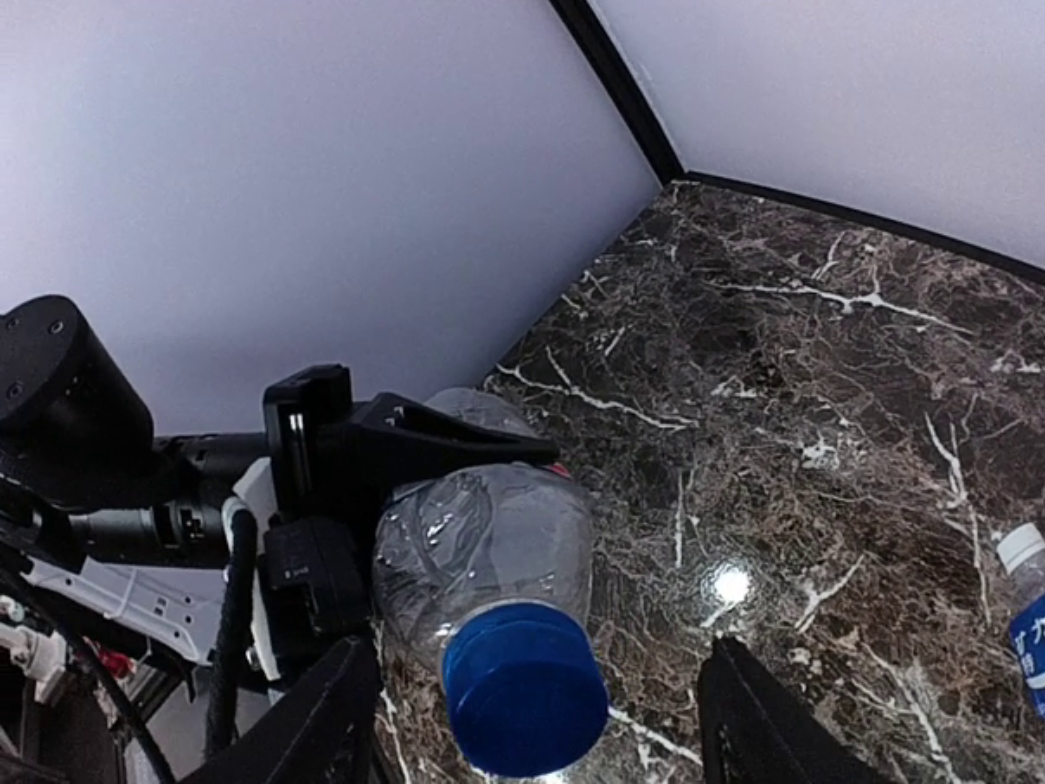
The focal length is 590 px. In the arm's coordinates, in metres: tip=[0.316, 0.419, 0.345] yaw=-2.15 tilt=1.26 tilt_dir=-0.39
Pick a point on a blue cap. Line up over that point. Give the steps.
Blue cap: at (521, 672)
Spot straight below the gripper: (544, 672)
Gap right in the picture ≈ -0.004 m
Gap up in the picture ≈ 0.000 m
Picture right, in the arm's axes = (cos(yaw), sin(yaw)) = (cos(-2.15), sin(-2.15)) = (-0.547, -0.837)
Picture up, in the arm's axes = (-sin(yaw), cos(yaw)) = (0.837, -0.547)
Move = gap right × picture right + gap up × picture up = -0.004 × (-0.547, -0.837) + 0.000 × (0.837, -0.547) = (0.002, 0.003) m
New position = tip + move = (0.316, 0.419) + (0.002, 0.003) = (0.318, 0.422) m
Distance to move = √(0.002² + 0.003²) = 0.004 m
Lined up before moving (within 0.02 m)? 0.004 < 0.02, so yes
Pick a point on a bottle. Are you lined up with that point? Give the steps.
Bottle: at (481, 563)
Spot straight below the gripper: (544, 672)
Gap right in the picture ≈ -0.032 m
Gap up in the picture ≈ 0.039 m
Picture right, in the arm's axes = (cos(yaw), sin(yaw)) = (cos(-2.15), sin(-2.15)) = (-0.547, -0.837)
Picture up, in the arm's axes = (-sin(yaw), cos(yaw)) = (0.837, -0.547)
Move = gap right × picture right + gap up × picture up = -0.032 × (-0.547, -0.837) + 0.039 × (0.837, -0.547) = (0.050, 0.005) m
New position = tip + move = (0.316, 0.419) + (0.050, 0.005) = (0.366, 0.424) m
Distance to move = √(0.050² + 0.005²) = 0.050 m
Lined up (within 0.02 m)? 0.050 ≥ 0.02, so no
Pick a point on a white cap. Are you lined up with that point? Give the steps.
White cap: at (1025, 540)
Spot straight below the gripper: (544, 672)
Gap right in the picture ≈ 0.169 m
Gap up in the picture ≈ 0.080 m
Picture right, in the arm's axes = (cos(yaw), sin(yaw)) = (cos(-2.15), sin(-2.15)) = (-0.547, -0.837)
Picture up, in the arm's axes = (-sin(yaw), cos(yaw)) = (0.837, -0.547)
Move = gap right × picture right + gap up × picture up = 0.169 × (-0.547, -0.837) + 0.080 × (0.837, -0.547) = (-0.025, -0.185) m
New position = tip + move = (0.316, 0.419) + (-0.025, -0.185) = (0.291, 0.234) m
Distance to move = √((-0.025)² + (-0.185)²) = 0.187 m
Lined up (within 0.02 m)? 0.187 ≥ 0.02, so no
